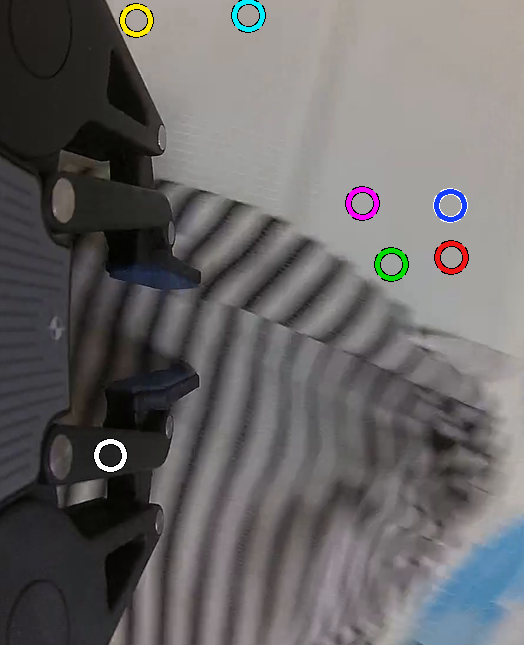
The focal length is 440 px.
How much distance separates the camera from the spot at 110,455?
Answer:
7.6 cm
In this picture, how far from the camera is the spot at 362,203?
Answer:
19.2 cm
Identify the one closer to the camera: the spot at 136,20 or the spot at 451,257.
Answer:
the spot at 136,20
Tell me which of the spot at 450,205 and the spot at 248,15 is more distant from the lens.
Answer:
the spot at 450,205
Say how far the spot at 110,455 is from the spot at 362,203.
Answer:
15.9 cm
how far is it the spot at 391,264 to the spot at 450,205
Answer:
4.7 cm
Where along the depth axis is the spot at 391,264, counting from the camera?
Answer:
20.3 cm
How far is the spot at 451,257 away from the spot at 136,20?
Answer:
19.1 cm
